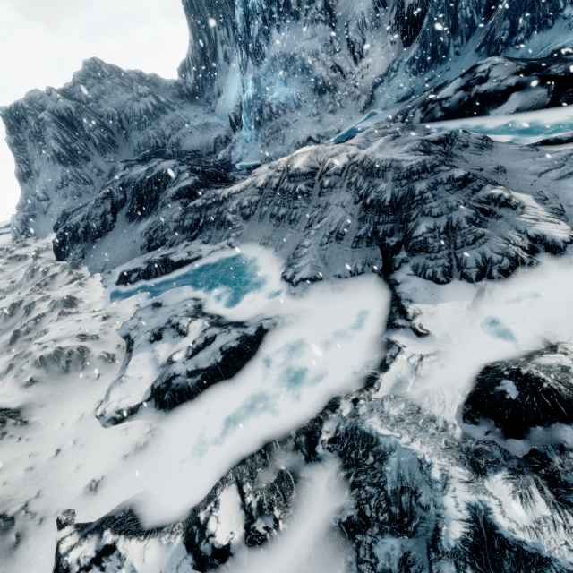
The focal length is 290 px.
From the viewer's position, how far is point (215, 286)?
8.92 meters

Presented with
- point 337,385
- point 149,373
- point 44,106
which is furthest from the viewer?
point 44,106

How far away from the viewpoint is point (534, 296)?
15.3ft

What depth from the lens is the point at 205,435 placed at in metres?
5.12

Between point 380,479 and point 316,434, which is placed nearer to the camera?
point 380,479

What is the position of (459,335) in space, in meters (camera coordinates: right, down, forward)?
(2.72, 0.77, 4.50)

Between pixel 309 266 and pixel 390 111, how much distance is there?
12.8 m

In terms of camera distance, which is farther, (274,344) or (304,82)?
(304,82)

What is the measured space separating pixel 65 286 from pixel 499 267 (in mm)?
16140

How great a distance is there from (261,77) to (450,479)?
22.5 meters

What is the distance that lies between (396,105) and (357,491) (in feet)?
59.0

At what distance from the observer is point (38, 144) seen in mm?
28266

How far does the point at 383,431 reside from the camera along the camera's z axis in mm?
3387

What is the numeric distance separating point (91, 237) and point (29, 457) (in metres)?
14.0

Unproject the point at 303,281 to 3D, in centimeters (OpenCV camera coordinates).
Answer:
(39, -12, 678)

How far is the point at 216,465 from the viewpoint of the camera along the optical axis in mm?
4527

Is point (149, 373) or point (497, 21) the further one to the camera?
point (497, 21)

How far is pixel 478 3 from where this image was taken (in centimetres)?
1350

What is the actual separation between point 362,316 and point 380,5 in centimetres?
2219

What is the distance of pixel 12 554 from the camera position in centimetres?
420

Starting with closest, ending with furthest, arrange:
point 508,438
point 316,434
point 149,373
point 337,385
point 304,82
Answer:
1. point 508,438
2. point 316,434
3. point 337,385
4. point 149,373
5. point 304,82

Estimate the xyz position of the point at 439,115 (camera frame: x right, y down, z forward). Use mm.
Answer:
(6115, -6868, 11477)

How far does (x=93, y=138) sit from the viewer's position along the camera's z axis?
27797 millimetres
